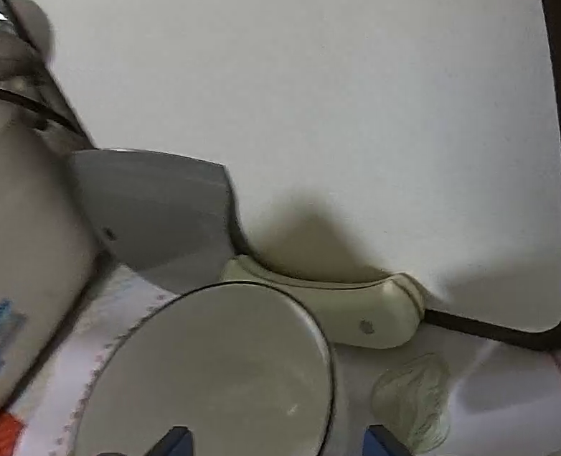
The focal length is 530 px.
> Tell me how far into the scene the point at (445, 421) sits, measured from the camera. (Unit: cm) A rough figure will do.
The point at (445, 421) sits about 20 cm away.
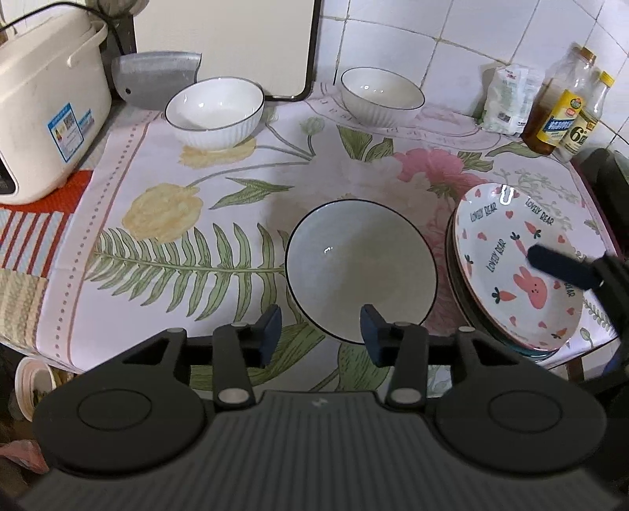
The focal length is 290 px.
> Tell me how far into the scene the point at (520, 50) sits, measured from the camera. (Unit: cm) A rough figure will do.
The point at (520, 50) sits about 35 cm away.
